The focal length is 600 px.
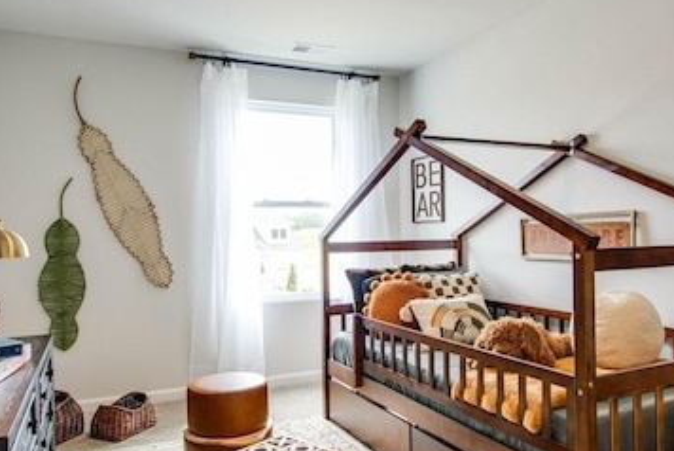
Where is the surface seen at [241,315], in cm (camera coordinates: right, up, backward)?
(-68, -65, -433)

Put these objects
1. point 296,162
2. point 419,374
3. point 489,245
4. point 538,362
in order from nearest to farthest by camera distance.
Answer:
point 538,362 < point 419,374 < point 489,245 < point 296,162

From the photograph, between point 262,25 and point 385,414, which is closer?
point 385,414

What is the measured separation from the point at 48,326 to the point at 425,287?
2.46 m

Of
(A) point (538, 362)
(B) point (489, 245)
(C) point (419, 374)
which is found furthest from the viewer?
(B) point (489, 245)

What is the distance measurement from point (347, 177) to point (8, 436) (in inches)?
141

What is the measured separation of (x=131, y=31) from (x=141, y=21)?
213mm

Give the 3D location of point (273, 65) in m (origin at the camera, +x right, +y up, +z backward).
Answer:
(-0.48, 1.22, -4.58)

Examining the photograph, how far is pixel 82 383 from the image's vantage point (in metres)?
4.04

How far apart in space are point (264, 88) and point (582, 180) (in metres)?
2.46

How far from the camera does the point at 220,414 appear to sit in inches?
107

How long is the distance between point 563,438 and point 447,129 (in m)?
2.85

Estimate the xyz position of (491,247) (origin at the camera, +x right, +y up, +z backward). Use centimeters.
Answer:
(102, -14, -392)

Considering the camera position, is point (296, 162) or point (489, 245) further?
point (296, 162)

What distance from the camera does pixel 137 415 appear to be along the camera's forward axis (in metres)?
3.59

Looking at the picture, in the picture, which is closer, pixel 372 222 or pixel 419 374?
pixel 419 374

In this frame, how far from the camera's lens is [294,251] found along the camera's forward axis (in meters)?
4.72

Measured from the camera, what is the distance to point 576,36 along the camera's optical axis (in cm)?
323

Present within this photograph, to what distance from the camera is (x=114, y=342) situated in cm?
413

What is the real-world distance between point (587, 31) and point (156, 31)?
8.55 ft

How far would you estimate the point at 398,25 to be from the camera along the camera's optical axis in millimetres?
3789

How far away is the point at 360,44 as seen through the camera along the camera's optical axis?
4.17 meters

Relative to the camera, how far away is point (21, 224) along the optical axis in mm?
3914
